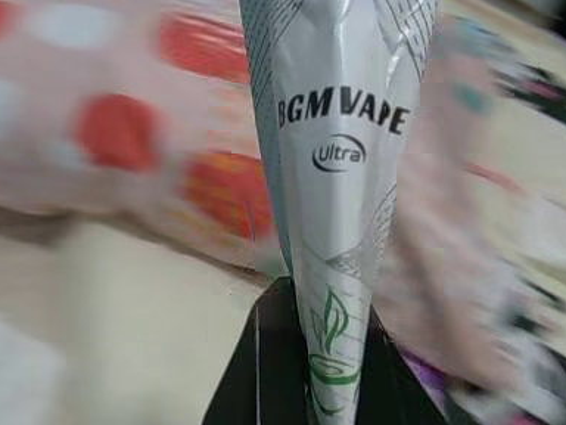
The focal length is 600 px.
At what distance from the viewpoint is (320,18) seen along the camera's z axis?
0.075 meters

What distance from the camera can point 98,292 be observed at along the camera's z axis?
407 mm

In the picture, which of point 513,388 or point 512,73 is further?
point 512,73

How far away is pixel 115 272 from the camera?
16.36 inches

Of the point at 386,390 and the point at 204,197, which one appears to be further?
the point at 204,197

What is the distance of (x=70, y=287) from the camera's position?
42.9cm

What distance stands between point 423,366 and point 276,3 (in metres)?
0.381

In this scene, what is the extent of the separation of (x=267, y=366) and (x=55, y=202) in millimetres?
389

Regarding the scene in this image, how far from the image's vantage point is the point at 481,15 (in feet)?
2.803

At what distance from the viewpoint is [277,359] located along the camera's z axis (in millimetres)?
74

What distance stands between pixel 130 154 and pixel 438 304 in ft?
0.722

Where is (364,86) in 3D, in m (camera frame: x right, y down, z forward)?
(0.010, -0.015, 0.073)

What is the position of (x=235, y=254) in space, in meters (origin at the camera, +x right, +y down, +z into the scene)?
(-0.033, 0.029, 0.417)

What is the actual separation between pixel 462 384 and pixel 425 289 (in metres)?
0.080

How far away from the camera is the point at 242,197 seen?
39.0cm

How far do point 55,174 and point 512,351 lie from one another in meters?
0.347

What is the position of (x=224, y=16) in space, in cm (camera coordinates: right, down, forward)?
(-4.3, -14.3, 44.5)

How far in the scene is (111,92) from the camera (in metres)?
0.391

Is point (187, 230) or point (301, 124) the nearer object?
point (301, 124)

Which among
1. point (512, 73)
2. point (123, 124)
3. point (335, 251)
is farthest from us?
point (512, 73)

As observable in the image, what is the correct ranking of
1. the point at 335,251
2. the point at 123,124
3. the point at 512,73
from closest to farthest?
the point at 335,251 < the point at 123,124 < the point at 512,73

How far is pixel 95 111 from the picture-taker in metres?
0.390

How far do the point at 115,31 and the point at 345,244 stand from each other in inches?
15.41
